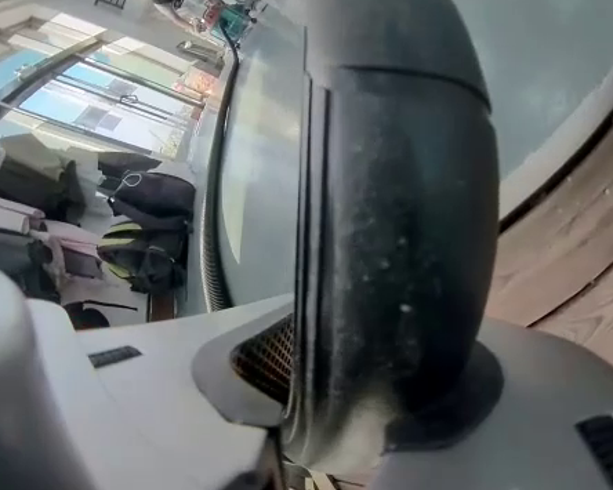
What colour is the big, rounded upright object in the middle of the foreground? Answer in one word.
Black

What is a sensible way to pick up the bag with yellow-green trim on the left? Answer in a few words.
Lift it by its straps

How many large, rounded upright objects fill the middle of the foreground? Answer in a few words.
Just one

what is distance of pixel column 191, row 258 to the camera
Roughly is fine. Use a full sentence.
Pixel column 191, row 258 lies at roughly 0.89 m from the camera.

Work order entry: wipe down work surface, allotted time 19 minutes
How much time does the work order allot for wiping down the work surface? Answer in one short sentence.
The work order allots 19 minutes.

